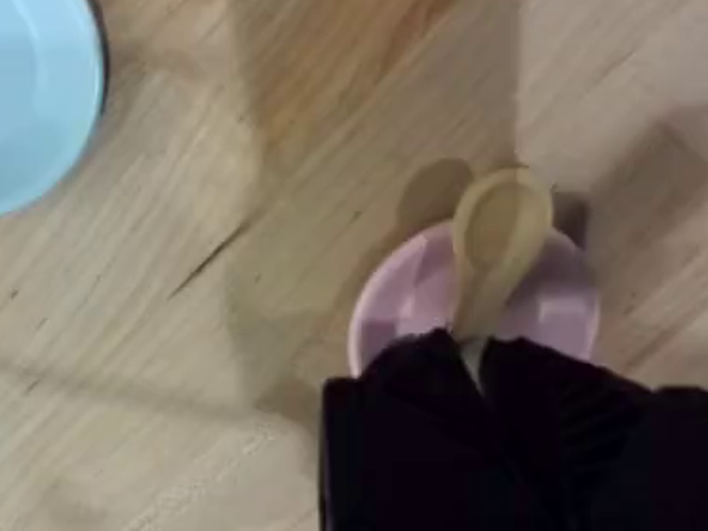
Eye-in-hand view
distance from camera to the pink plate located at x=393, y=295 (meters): 0.21
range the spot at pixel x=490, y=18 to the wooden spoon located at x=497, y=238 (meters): 0.06
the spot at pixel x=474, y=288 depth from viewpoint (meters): 0.21
